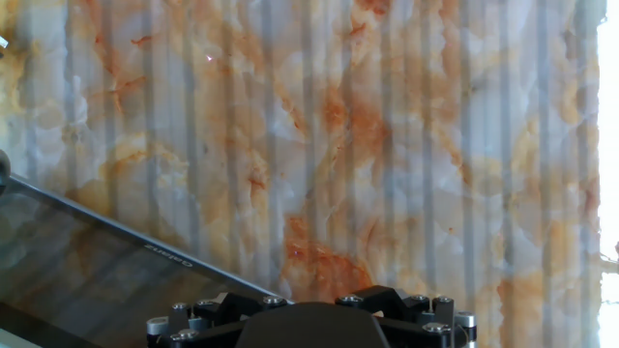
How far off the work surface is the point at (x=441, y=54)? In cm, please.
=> 0.0
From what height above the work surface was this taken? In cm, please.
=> 45.2
